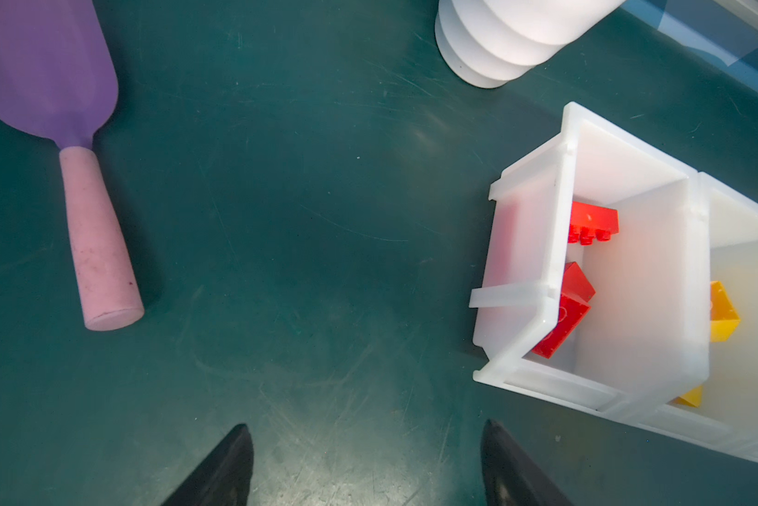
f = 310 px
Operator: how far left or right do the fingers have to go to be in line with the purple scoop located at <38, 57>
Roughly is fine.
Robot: 19 cm left
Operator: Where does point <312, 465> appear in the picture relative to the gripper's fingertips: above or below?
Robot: Below
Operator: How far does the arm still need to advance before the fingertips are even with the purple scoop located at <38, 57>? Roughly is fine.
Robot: 16 cm
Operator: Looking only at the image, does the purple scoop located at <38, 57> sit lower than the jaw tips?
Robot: No
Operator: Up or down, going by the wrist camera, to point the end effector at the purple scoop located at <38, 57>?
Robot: Up
